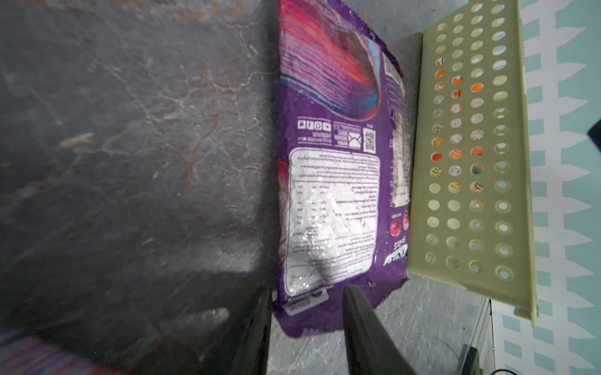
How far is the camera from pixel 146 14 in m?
0.072

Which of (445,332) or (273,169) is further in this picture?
(445,332)

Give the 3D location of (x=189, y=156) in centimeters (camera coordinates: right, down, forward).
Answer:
(-4.3, -0.9, 8.0)

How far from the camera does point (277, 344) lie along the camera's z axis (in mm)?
103

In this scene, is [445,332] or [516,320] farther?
[516,320]

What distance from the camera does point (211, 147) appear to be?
0.085 meters

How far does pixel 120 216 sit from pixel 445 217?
0.222 metres

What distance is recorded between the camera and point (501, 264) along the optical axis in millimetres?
153

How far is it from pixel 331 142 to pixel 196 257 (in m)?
0.071

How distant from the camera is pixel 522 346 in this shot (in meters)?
0.481

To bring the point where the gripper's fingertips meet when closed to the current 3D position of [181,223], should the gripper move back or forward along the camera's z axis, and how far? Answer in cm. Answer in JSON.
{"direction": "back", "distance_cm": 1.8}

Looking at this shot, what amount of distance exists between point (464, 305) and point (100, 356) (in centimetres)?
46.4

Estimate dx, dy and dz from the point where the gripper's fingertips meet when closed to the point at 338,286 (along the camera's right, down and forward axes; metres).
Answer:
(0.018, -0.001, 0.011)

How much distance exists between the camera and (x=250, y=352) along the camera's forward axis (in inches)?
2.59

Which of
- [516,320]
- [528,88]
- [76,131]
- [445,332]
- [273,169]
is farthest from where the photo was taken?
[516,320]

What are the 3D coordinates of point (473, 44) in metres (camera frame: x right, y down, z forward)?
(0.170, -0.128, 0.209)

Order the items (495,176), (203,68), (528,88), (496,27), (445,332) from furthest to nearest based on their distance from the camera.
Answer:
(528,88)
(445,332)
(496,27)
(495,176)
(203,68)

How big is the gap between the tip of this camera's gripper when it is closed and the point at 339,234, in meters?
0.032

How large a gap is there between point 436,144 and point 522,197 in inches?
3.09

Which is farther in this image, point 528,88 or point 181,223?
point 528,88

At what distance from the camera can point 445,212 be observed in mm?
189

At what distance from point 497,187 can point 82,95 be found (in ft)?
0.797

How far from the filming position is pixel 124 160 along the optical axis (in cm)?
6.7

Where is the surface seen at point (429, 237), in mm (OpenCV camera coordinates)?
(116, 48, 194)

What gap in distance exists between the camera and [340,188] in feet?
0.330

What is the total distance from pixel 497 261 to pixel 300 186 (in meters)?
0.168

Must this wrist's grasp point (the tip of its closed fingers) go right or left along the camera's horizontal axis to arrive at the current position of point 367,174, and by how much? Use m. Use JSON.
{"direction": "right", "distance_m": 0.035}
